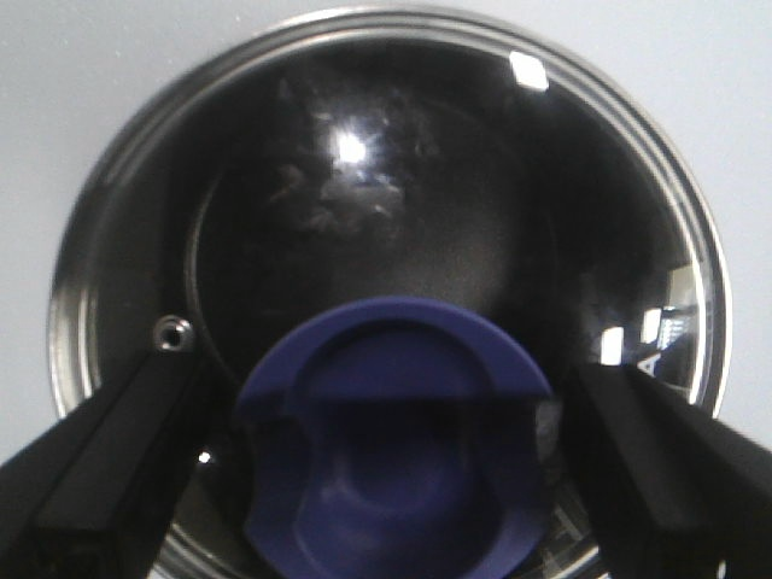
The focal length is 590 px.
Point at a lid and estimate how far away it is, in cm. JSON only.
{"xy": [363, 153], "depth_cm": 22.5}
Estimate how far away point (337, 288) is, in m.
0.239
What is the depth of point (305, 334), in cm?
9.9
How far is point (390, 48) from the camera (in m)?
0.151
